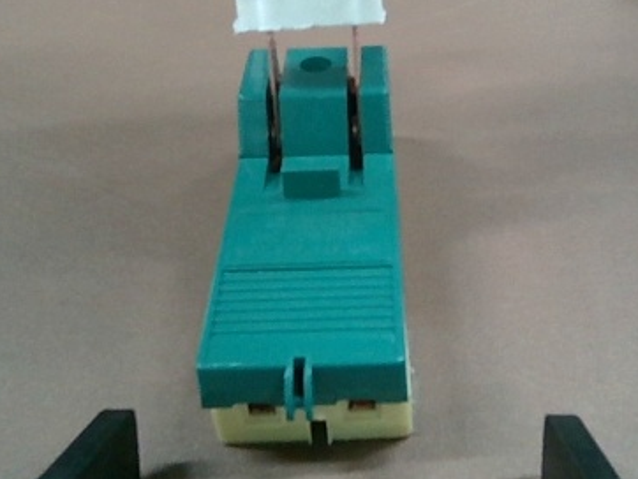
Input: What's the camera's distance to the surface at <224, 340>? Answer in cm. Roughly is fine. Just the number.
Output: 15
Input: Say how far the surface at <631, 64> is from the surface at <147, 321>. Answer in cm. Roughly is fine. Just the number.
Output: 21
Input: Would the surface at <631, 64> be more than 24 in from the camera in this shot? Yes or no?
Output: No.
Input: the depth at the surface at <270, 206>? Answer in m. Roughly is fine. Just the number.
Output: 0.17
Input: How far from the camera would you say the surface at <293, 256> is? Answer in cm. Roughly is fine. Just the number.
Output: 16
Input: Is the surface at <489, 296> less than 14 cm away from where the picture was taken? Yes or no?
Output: No.
